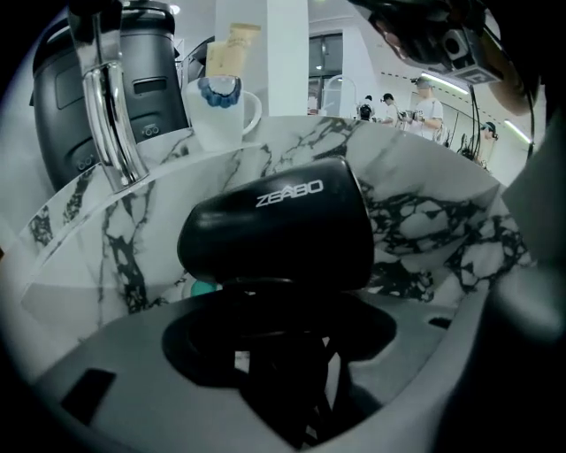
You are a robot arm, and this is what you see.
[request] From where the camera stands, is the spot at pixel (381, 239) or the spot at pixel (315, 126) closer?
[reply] The spot at pixel (315, 126).
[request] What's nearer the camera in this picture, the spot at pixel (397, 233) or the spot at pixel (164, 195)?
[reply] The spot at pixel (164, 195).
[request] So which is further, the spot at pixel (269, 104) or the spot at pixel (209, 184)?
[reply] The spot at pixel (269, 104).
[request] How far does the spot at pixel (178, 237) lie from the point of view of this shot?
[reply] About 13.9 centimetres.
